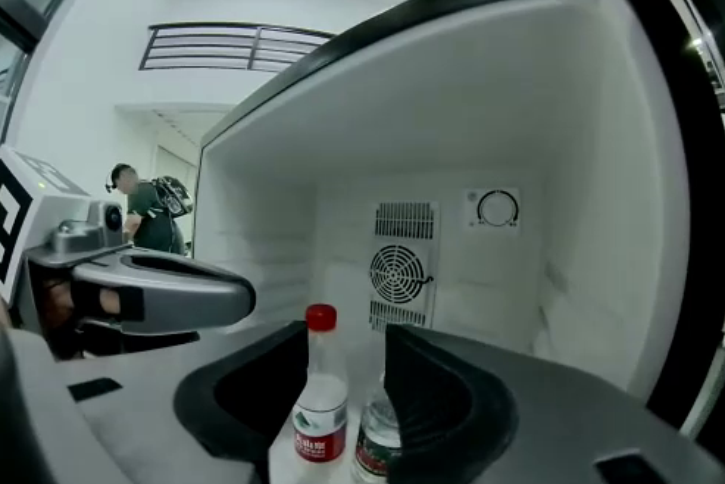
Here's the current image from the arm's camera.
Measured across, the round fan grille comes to 0.08 m.
